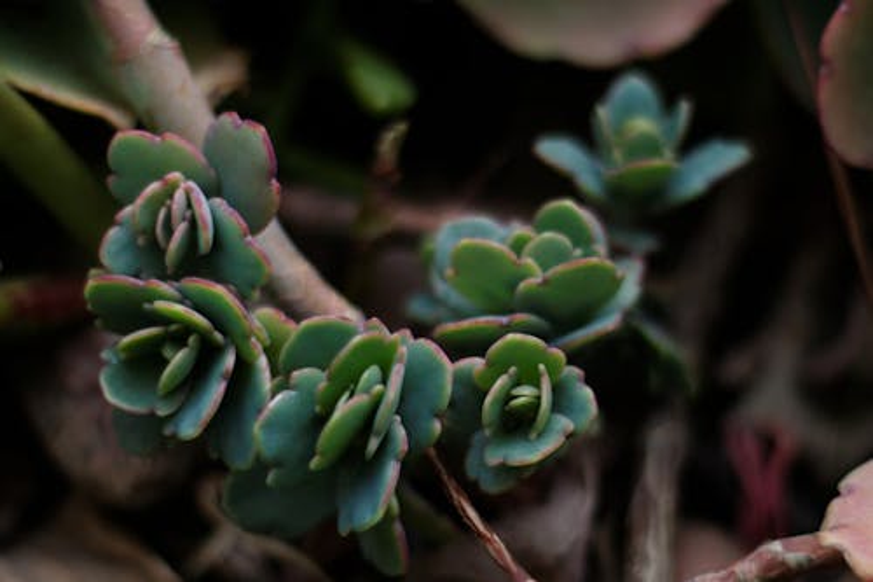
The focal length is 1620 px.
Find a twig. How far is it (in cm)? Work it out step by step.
Pixel: (477, 523)
Edges: (428, 450), (522, 581)
Size in pixels = √((522 − 428)² + (581 − 450)²) = 161 px
Real size ≈ 4.0 cm
Distance = focal length × real size ÷ size in pixels = 1620 × 4.0 ÷ 161 = 40.2 cm
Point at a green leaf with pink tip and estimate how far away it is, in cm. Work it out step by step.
Pixel: (243, 168)
Edges: (224, 114), (264, 226)
Size in pixels = √((264 − 224)² + (226 − 114)²) = 119 px
Real size ≈ 2.9 cm
Distance = focal length × real size ÷ size in pixels = 1620 × 2.9 ÷ 119 = 39.5 cm
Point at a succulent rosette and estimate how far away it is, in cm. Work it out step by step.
Pixel: (341, 432)
Edges: (292, 537), (383, 327)
Size in pixels = √((383 − 292)² + (537 − 327)²) = 229 px
Real size ≈ 5.5 cm
Distance = focal length × real size ÷ size in pixels = 1620 × 5.5 ÷ 229 = 38.9 cm
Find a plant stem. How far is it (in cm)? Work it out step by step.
Pixel: (777, 561)
Edges: (688, 581), (837, 549)
Size in pixels = √((837 − 688)² + (581 − 549)²) = 152 px
Real size ≈ 3.7 cm
Distance = focal length × real size ÷ size in pixels = 1620 × 3.7 ÷ 152 = 39.4 cm
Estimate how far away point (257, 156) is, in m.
0.396
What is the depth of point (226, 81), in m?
0.487
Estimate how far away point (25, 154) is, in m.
0.449
